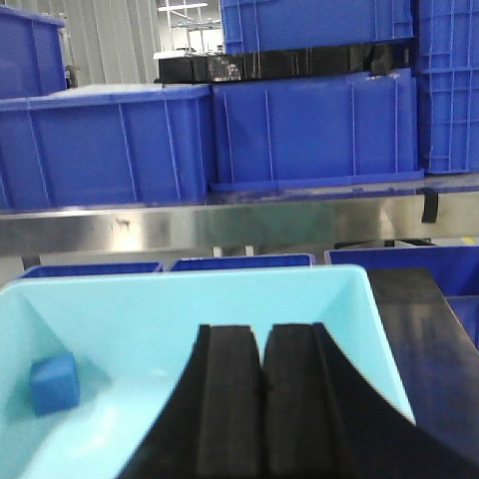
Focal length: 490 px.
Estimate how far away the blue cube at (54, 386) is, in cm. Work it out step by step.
Real size ≈ 4.8 cm
Edge pixels: (49, 356), (58, 411)
Size in pixels = √((58 - 49)² + (411 - 356)²) = 56 px
Depth = focal length × real size / size in pixels = 490 × 4.8 / 56 = 42.0 cm
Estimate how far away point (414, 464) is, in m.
0.069
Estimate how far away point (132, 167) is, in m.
0.719
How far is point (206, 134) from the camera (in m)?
0.757
